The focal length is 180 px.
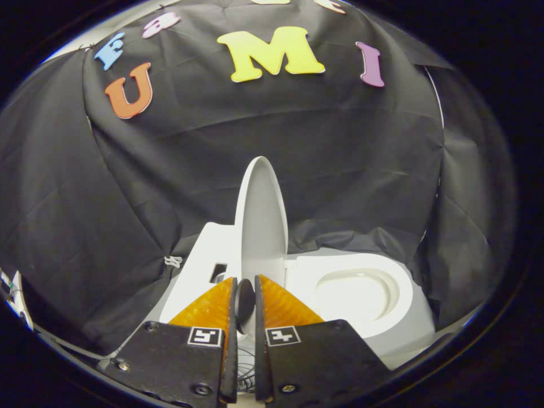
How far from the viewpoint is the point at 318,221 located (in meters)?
1.18

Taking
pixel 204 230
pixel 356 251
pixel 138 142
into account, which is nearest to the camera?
pixel 204 230

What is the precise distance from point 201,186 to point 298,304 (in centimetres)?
100.0

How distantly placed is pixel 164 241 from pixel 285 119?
3.720ft

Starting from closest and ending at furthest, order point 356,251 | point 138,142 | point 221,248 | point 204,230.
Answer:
point 221,248
point 204,230
point 138,142
point 356,251

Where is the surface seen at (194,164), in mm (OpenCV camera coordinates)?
(-409, -244, 888)

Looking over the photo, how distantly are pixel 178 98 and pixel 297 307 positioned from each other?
0.95 m

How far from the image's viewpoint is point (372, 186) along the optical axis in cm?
95.4

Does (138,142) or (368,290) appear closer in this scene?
(368,290)

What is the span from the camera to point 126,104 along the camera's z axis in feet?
1.93

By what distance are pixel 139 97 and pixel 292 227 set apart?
4.335 feet

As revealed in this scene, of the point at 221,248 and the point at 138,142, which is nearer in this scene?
the point at 221,248

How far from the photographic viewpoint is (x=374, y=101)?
627mm

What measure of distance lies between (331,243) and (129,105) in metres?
1.59

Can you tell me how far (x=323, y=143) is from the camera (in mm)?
814

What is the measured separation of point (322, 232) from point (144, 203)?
1222mm

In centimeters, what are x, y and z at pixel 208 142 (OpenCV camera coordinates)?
(-30.3, -34.9, 80.8)

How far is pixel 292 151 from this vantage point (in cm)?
84.8

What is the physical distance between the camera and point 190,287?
32.6 centimetres

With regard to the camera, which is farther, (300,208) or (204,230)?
(300,208)

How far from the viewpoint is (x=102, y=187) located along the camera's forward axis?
717 mm

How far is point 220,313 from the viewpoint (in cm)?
8.2

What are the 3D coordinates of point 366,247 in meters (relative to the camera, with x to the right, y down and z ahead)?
(0.662, 0.334, 1.108)
